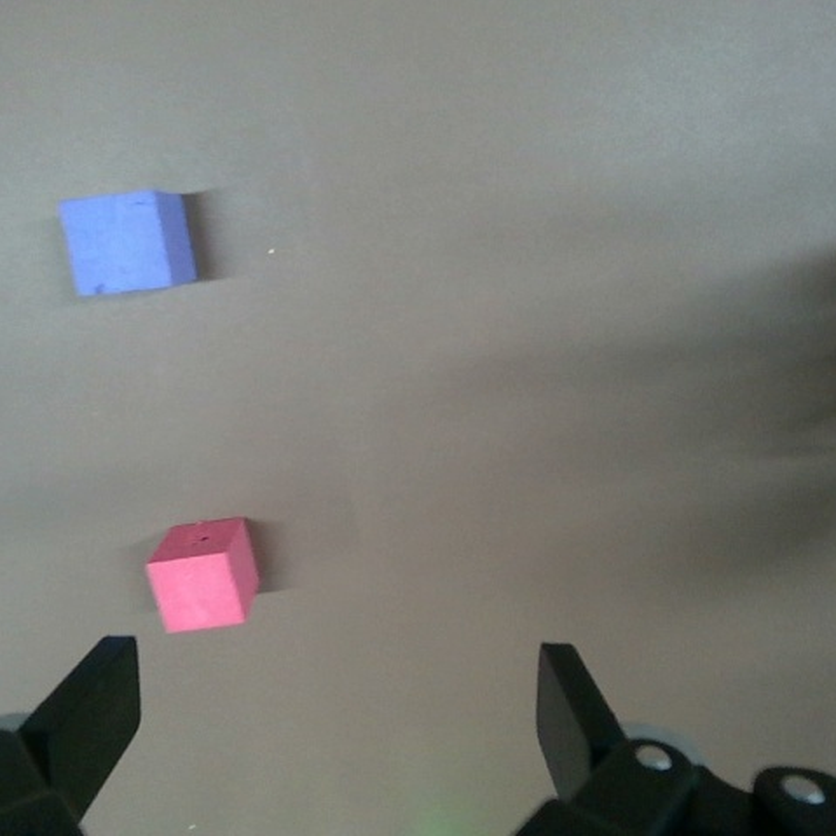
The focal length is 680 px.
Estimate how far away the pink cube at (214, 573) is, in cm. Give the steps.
Actual span ≈ 8.0 cm
Edges: (151, 584), (256, 566)
Apparent span = sqrt((256 - 151)^2 + (584 - 566)^2) = 107 px
Distance from the camera = focal length * actual span / apparent span = 680 * 8.0 / 107 = 50.8 cm
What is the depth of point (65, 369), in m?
0.501
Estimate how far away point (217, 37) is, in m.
0.436
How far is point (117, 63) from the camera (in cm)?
44.0
